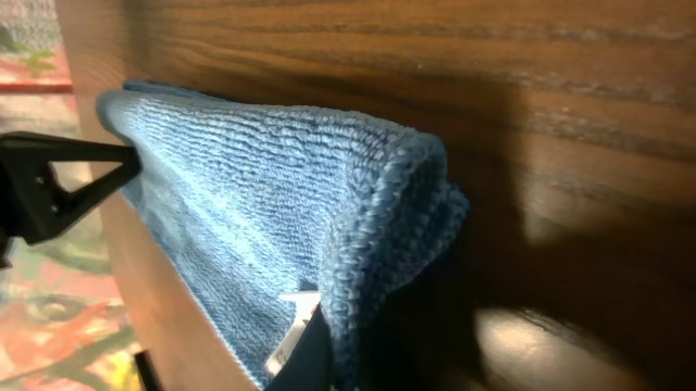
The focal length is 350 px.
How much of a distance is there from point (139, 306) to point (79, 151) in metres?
0.38

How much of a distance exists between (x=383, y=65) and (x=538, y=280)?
0.172 feet

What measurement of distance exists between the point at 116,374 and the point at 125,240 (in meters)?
1.08

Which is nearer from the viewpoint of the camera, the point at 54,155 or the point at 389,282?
the point at 389,282

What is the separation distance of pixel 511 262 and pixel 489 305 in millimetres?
11

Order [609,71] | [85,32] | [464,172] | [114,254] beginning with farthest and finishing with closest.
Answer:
[114,254]
[85,32]
[464,172]
[609,71]

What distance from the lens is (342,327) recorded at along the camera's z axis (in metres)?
0.07

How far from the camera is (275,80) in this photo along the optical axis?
0.11 m

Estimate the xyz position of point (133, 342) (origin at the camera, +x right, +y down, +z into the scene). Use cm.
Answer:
(-75.4, 53.1, 124.5)

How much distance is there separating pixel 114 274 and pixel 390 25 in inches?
34.36

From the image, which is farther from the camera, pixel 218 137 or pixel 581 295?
pixel 218 137

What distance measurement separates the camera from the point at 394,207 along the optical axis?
69 millimetres

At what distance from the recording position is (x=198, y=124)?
0.428 feet

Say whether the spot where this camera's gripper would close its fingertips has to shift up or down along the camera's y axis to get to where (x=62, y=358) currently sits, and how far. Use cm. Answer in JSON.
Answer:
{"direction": "down", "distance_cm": 49.8}

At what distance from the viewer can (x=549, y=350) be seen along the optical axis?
2.40 inches

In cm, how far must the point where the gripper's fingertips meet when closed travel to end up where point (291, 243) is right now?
3.1

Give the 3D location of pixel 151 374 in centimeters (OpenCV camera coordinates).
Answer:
(-30.8, 28.8, 55.8)

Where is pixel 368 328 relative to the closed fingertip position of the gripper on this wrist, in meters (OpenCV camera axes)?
(0.005, -0.007, -0.023)

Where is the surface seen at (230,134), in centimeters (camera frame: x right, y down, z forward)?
(-3.7, -2.0, 11.5)

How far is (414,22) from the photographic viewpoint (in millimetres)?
68

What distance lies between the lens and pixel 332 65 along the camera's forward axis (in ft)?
0.29

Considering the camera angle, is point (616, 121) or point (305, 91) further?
point (305, 91)

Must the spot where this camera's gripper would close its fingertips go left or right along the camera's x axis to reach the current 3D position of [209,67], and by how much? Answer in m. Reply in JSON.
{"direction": "left", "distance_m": 0.057}

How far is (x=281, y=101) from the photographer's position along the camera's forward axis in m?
0.11

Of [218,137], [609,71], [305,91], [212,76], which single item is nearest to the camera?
[609,71]

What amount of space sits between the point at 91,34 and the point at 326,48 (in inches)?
15.34

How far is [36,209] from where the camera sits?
0.22 metres
